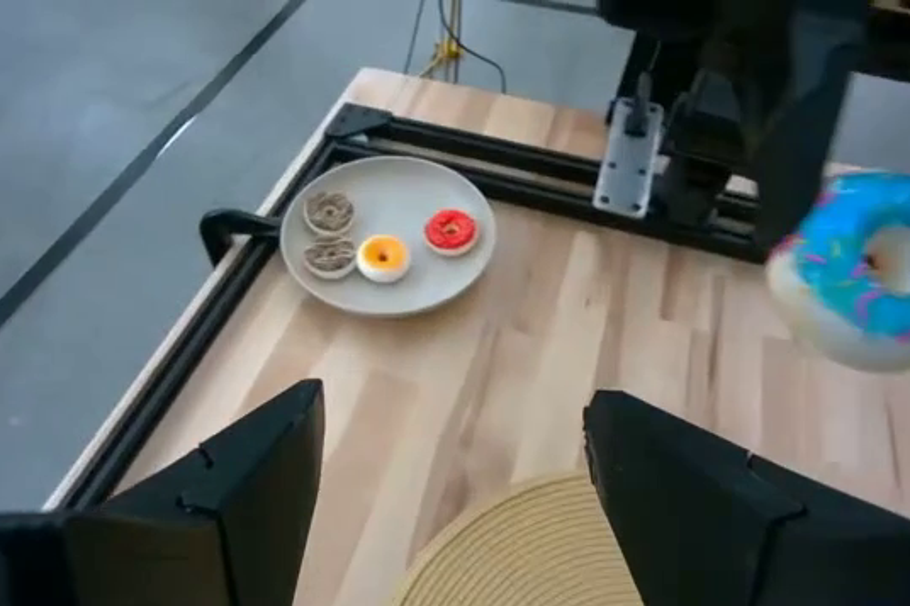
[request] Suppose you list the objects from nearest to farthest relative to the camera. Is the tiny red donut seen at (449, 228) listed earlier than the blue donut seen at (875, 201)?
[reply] no
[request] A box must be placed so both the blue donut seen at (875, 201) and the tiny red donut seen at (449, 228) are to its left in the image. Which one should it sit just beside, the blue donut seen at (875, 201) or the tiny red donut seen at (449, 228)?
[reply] the blue donut
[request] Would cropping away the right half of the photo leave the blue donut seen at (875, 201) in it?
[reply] no
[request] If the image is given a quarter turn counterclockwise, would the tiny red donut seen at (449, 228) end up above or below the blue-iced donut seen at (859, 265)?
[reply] below
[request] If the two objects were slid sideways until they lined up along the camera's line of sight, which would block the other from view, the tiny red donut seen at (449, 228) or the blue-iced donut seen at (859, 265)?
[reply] the blue-iced donut
